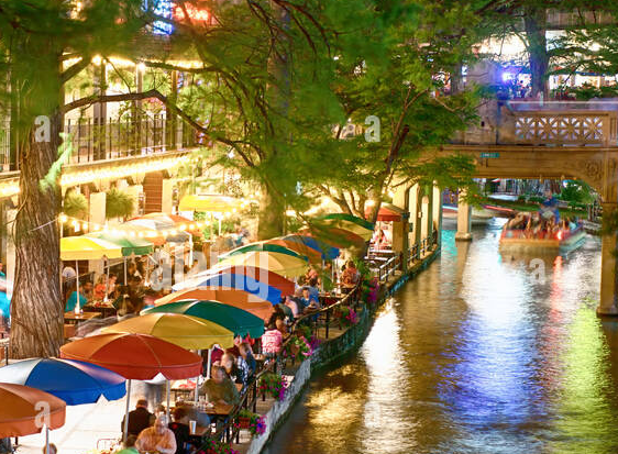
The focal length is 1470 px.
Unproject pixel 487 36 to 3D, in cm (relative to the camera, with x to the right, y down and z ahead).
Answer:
(772, -822, 6542)

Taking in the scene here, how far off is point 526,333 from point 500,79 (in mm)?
32283

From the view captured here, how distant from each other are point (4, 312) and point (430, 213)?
128 ft

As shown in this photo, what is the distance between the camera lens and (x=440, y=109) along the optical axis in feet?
149

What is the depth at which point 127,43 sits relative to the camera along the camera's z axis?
13794mm

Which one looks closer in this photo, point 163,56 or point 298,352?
point 163,56

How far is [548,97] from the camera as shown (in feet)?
228

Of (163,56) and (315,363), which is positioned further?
(315,363)

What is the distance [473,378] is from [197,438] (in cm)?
1469

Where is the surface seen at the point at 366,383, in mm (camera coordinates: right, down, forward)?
(1318, 3567, 33693)

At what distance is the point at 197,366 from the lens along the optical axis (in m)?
20.7

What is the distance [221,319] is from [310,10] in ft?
17.3

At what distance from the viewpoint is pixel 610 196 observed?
45313 mm

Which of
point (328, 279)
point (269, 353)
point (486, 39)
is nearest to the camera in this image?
point (269, 353)

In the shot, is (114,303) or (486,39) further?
(486,39)

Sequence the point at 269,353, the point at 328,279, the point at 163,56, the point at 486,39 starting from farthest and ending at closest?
the point at 486,39 → the point at 328,279 → the point at 269,353 → the point at 163,56

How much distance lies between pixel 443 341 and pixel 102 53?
2789 cm

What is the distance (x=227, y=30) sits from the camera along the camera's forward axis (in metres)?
24.3

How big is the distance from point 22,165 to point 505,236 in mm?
55886

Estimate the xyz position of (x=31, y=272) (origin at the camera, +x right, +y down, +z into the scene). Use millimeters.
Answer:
(-4761, 766, 25067)

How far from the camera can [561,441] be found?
1100 inches

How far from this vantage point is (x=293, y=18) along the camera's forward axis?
19771 mm

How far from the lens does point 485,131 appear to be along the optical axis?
46.6 meters
